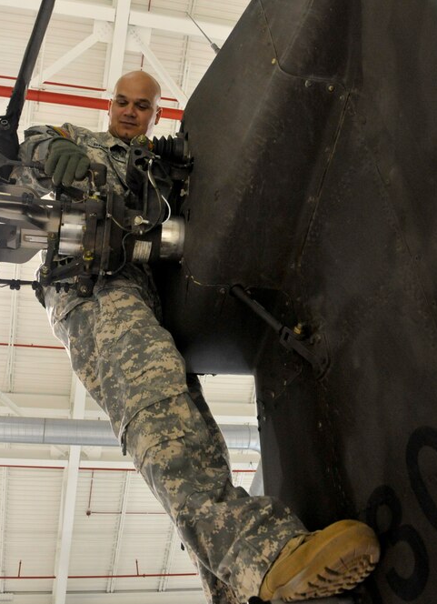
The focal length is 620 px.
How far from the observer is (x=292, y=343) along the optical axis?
1960 mm

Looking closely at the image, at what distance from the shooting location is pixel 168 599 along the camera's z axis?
10328mm

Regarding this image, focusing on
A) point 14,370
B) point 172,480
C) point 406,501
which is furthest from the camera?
point 14,370

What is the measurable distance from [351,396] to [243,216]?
713 mm

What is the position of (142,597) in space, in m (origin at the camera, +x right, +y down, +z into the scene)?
(-1.28, 4.93, 10.24)

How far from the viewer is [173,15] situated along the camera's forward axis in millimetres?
7252

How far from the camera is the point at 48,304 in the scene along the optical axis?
2.47 m

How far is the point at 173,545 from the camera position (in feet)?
32.7

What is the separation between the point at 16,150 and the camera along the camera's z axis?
246cm

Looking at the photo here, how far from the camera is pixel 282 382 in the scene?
2.12m

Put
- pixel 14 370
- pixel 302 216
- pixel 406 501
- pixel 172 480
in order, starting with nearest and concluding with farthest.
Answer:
pixel 406 501, pixel 172 480, pixel 302 216, pixel 14 370

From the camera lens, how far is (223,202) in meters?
2.08

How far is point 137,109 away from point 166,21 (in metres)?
3.79

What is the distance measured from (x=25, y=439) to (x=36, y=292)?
586cm

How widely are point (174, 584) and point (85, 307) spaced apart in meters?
9.42

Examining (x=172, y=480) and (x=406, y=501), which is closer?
(x=406, y=501)

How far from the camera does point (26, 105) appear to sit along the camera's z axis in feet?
24.7

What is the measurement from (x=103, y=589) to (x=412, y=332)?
10.2 meters

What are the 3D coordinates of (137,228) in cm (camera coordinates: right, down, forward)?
(-29, -26, 221)

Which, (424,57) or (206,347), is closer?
(424,57)

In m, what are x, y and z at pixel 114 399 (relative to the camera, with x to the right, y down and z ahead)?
(-0.33, 0.31, 1.96)

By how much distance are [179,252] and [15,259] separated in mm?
628

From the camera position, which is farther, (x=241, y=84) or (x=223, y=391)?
(x=223, y=391)
